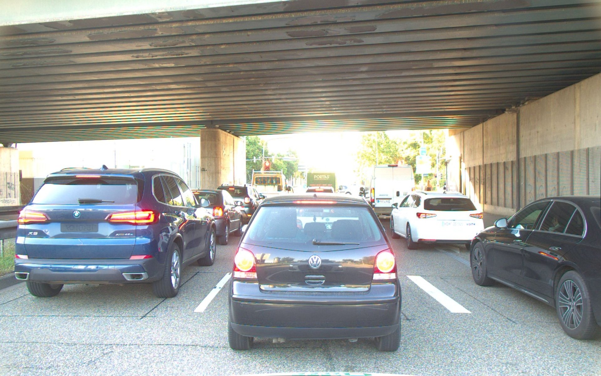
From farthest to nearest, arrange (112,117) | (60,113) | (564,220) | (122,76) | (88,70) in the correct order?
(112,117)
(60,113)
(122,76)
(88,70)
(564,220)

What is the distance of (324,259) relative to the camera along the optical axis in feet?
13.8

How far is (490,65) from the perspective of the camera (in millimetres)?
16179

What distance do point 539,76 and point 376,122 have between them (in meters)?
14.1

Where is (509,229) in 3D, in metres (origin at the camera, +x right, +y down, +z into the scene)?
(3.02, 0.62, 7.47)

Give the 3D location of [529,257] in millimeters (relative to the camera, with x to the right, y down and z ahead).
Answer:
(2922, 901, 6580)

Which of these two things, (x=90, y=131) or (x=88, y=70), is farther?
(x=90, y=131)

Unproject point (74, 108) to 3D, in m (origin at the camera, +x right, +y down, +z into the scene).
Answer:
(-10.65, -3.37, 23.31)

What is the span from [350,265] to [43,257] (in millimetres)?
4061

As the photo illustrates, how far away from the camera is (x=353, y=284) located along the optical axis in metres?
4.34

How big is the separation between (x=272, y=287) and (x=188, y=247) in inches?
152

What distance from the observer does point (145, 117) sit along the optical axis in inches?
1063

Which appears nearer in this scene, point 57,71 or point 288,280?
point 288,280

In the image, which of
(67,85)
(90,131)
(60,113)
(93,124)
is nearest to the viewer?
(67,85)

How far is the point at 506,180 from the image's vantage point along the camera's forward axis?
23.4 m

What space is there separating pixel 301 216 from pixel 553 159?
16.4 m

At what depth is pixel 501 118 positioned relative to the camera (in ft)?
78.4

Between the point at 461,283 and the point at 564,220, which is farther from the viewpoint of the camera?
the point at 461,283

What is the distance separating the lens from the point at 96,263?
6.13 meters

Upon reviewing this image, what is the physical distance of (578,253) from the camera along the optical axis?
5403 mm

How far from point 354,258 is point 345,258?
0.27 ft

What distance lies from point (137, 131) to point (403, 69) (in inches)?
945

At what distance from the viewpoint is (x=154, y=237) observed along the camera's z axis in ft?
20.9
